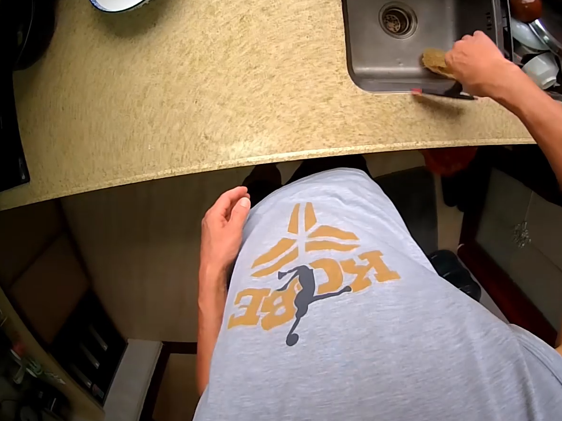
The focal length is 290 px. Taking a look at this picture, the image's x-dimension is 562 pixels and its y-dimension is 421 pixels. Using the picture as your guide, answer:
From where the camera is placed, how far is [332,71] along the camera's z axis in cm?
47.7

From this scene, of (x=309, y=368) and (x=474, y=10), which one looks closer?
(x=309, y=368)

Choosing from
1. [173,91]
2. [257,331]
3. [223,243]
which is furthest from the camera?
[173,91]

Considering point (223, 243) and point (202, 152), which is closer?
point (223, 243)

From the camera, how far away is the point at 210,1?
421 millimetres

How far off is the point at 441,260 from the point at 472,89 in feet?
4.371

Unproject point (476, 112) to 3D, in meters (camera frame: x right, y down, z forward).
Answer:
(0.400, -0.205, 0.486)

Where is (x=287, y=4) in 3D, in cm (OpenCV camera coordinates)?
(-0.1, -36.2, 42.5)

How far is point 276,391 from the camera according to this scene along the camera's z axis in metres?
0.197

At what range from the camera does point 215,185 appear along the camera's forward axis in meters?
1.333

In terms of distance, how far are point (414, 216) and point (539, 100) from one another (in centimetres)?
127.4

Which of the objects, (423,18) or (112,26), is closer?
(112,26)

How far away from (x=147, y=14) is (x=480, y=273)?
5.773 ft

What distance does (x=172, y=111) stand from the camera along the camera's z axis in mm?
517

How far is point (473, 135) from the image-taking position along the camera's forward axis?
509 mm

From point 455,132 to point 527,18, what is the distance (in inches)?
15.21

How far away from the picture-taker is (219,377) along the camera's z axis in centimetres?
24.6

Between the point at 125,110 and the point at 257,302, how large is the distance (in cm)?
46.7

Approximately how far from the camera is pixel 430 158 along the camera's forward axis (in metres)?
1.049

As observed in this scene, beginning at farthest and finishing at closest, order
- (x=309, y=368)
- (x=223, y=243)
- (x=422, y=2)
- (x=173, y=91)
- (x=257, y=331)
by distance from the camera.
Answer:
(x=422, y=2) → (x=173, y=91) → (x=223, y=243) → (x=257, y=331) → (x=309, y=368)

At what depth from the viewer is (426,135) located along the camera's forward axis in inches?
20.42

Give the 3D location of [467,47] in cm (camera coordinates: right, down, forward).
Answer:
(24.0, -21.8, 28.6)

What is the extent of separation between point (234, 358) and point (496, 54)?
1.502ft
